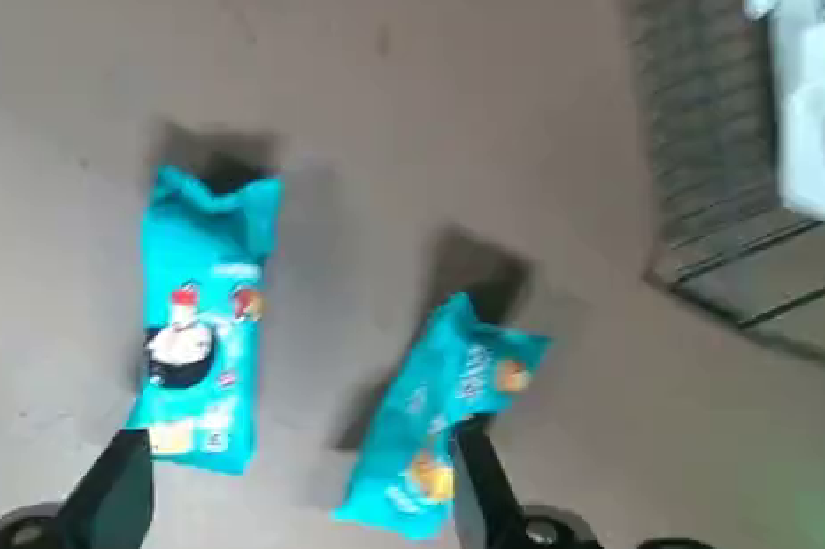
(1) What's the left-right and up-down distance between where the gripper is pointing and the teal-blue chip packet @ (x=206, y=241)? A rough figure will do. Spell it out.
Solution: Four centimetres to the left, three centimetres up.
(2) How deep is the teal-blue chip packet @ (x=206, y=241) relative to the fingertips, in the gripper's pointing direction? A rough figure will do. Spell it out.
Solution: Eleven centimetres.
